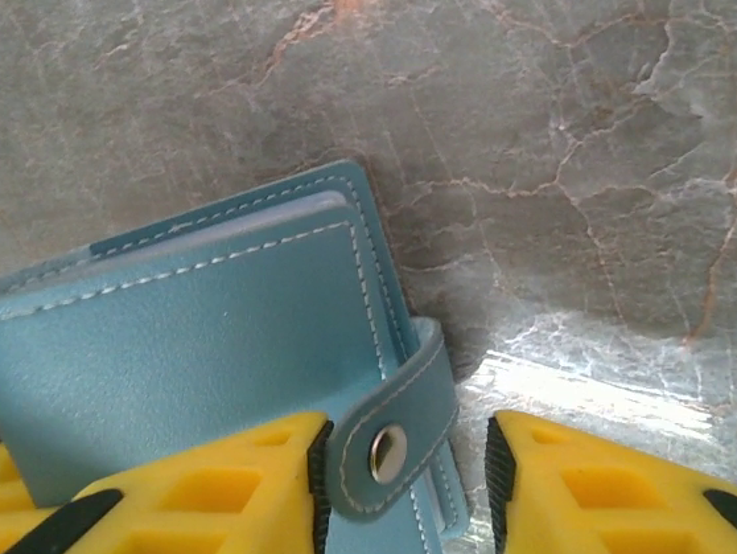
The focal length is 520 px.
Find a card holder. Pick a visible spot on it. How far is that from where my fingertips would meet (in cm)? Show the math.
Where the fingertips would meet: pixel (410, 433), depth ≈ 9.3 cm
Card holder: pixel (239, 312), depth ≈ 9.5 cm
Forward = object depth − fingertip depth = 9.5 − 9.3 = 0.2 cm
Right of the fingertips ≈ -3.1 cm
Down from the fingertips ≈ -2.2 cm
Distance = √(forward² + right² + down²) = √(0.2² + (-3.1)² + (-2.2)²) = 3.8 cm
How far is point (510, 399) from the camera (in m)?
0.125
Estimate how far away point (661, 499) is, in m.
0.062
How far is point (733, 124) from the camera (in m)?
0.093
